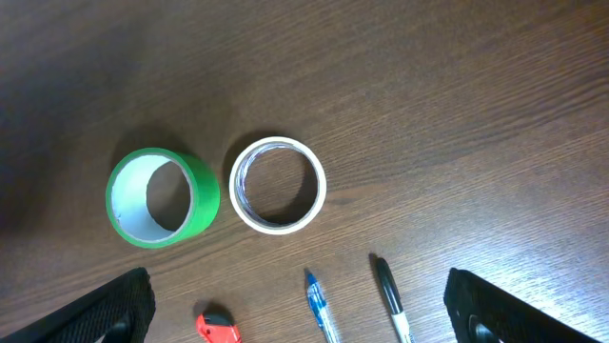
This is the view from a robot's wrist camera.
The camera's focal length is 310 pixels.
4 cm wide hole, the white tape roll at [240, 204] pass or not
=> No
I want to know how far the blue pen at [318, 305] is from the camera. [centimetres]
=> Around 29.4 cm
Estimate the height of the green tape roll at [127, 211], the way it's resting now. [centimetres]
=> Around 5.1 cm
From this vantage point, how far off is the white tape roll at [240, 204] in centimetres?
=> Around 29.1 cm
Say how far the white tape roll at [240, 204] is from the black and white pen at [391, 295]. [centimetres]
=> Around 16.4 cm
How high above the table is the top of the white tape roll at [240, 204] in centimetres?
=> Around 2.4 cm
